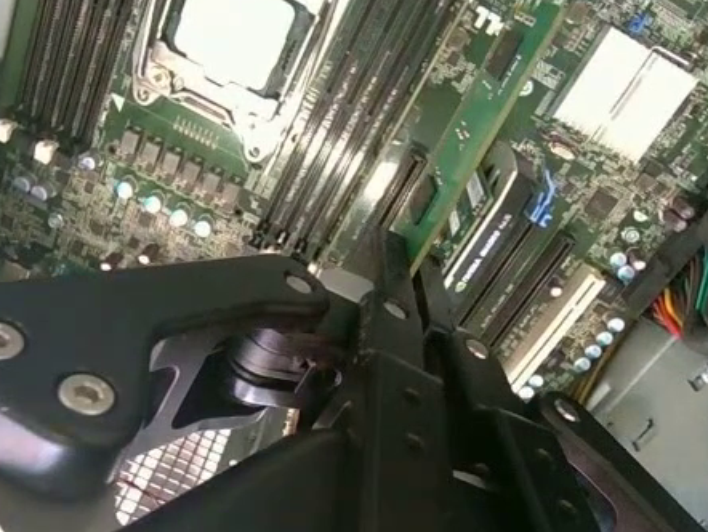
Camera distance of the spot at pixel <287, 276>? 12.0 cm or so.
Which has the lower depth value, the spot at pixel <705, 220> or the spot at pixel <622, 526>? The spot at pixel <622, 526> is nearer the lens.
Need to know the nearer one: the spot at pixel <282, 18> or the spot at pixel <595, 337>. I'd say the spot at pixel <282, 18>.
